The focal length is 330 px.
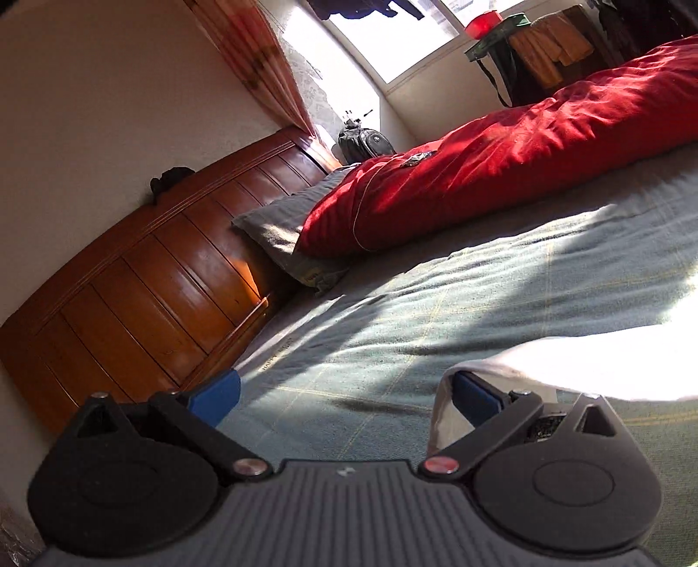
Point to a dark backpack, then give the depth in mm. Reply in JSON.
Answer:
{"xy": [366, 142], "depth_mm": 1562}

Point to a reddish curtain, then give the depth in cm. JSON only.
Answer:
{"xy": [258, 57], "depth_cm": 117.5}

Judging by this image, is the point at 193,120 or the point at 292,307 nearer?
the point at 292,307

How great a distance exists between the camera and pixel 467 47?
156.5 cm

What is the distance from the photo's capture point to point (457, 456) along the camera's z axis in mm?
62

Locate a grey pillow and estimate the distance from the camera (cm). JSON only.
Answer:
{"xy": [279, 227], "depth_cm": 99.3}

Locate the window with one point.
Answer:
(392,39)

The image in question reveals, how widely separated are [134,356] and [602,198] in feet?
3.477

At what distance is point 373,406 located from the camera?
33.5 centimetres

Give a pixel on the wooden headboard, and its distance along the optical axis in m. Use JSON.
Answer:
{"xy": [152, 271], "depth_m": 0.824}

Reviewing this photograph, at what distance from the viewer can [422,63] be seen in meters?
1.833

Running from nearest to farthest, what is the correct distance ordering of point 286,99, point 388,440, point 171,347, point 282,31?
point 388,440 < point 171,347 < point 286,99 < point 282,31

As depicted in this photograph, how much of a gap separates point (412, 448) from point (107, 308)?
0.851m

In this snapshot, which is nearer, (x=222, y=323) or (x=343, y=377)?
(x=343, y=377)

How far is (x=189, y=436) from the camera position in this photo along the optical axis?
6.8 cm

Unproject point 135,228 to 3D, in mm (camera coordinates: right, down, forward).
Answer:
(-639, -197, 825)

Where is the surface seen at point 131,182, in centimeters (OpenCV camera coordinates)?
(-71.1, -37.0, 86.7)

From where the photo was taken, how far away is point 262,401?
0.524m

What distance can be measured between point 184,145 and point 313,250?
680 millimetres

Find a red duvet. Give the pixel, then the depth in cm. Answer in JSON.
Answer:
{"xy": [501, 161], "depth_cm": 50.3}

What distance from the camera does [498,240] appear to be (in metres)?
0.473

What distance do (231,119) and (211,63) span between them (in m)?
0.390

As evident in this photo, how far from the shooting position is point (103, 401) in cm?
7.6
